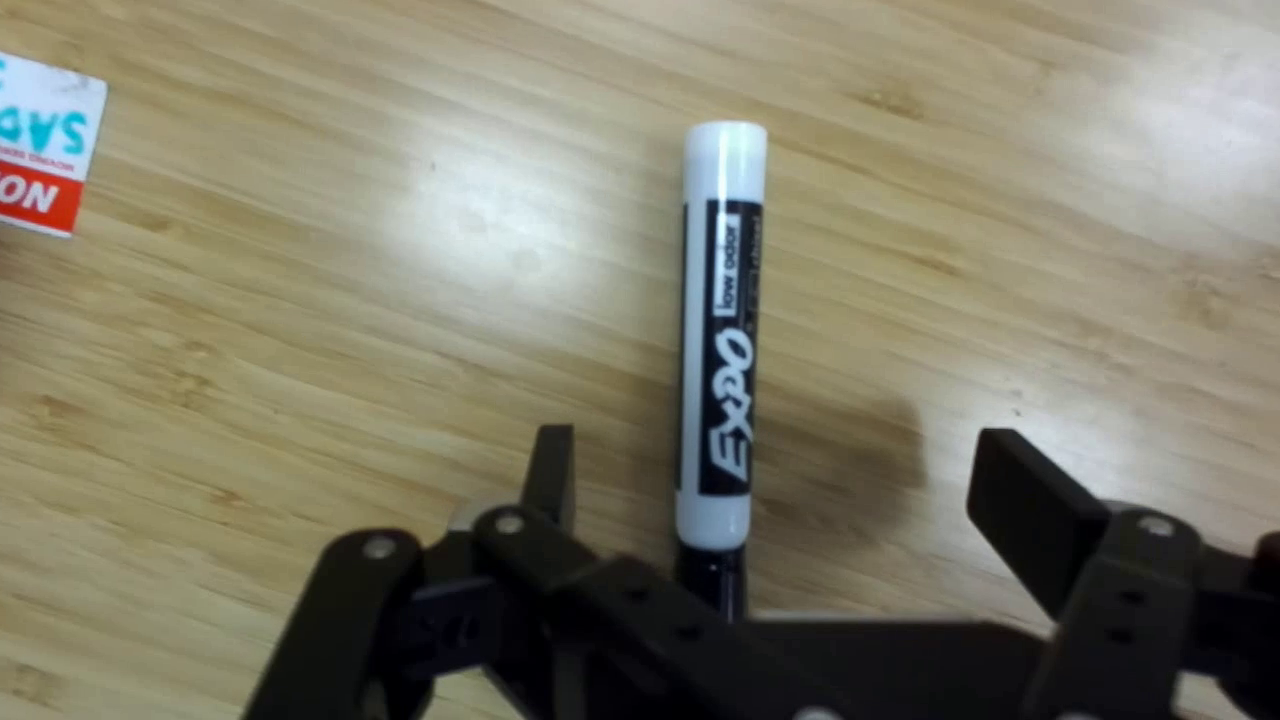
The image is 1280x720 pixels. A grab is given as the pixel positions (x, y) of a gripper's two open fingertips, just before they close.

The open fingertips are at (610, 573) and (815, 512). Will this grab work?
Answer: Yes

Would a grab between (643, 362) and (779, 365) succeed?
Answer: Yes

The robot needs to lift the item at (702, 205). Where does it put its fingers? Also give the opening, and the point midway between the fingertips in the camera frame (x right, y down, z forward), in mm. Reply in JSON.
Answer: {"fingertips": [[625, 361], [796, 363]], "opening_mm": 38, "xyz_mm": [16, 0, 162]}

